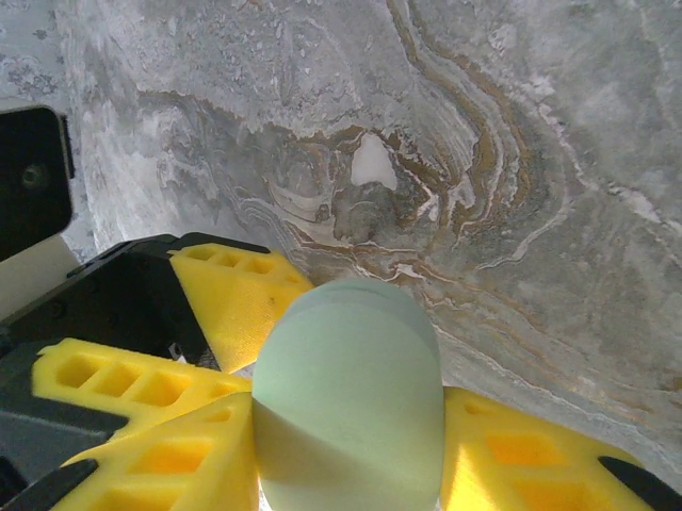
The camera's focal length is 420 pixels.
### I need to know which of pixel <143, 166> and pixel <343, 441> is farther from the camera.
pixel <143, 166>

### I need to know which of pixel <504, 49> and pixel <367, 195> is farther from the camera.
pixel <367, 195>

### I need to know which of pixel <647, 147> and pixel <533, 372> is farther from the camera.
pixel <533, 372>

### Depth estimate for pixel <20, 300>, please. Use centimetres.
13.5

